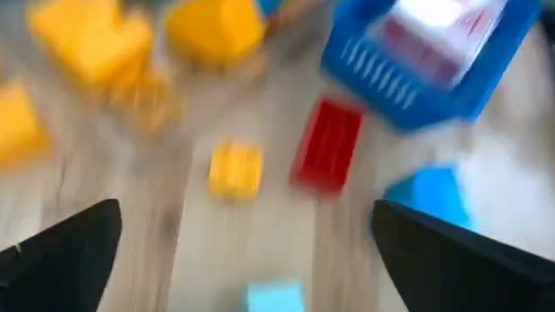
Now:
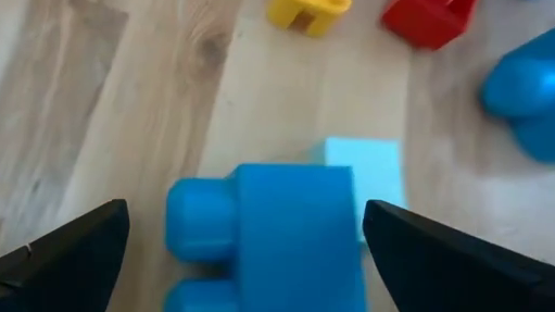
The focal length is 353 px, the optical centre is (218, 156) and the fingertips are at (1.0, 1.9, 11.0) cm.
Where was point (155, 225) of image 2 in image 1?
out of view
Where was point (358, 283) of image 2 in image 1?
out of view
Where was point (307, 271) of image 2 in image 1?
out of view
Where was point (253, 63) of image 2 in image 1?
[199, 227]
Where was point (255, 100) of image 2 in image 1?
[202, 254]
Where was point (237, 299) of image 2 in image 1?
out of view
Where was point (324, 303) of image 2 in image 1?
out of view
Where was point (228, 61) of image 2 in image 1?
[181, 227]
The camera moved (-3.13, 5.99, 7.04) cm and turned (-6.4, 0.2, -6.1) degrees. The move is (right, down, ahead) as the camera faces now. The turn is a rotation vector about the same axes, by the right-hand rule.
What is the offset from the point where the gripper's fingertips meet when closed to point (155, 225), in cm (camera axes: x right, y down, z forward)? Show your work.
Match in image 1: out of view, so can't triangulate
Depth by eye ≈ 12.8 cm
Right of the camera = (x - centre x) × depth / focal length = (155 - 218) × 12.8 / 353 = -2.3 cm
Down from the camera = (y - centre y) × depth / focal length = (225 - 156) × 12.8 / 353 = 2.5 cm
From the fingertips = (right, down, depth) - fingertips = (-2.3, 2.5, 12.8) - (1.0, 1.9, 11.0) = (-3.3, 0.6, 1.8) cm
Between the fingers? no
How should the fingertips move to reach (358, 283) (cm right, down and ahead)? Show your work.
Match in image 1: out of view, so can't triangulate
Depth by eye ≈ 10.6 cm
Right of the camera = (x - centre x) × depth / focal length = (358 - 218) × 10.6 / 353 = 4.2 cm
Down from the camera = (y - centre y) × depth / focal length = (283 - 156) × 10.6 / 353 = 3.8 cm
From the fingertips = (right, down, depth) - fingertips = (4.2, 3.8, 10.6) - (1.0, 1.9, 11.0) = (3.2, 1.9, -0.4) cm
Between the fingers? maybe
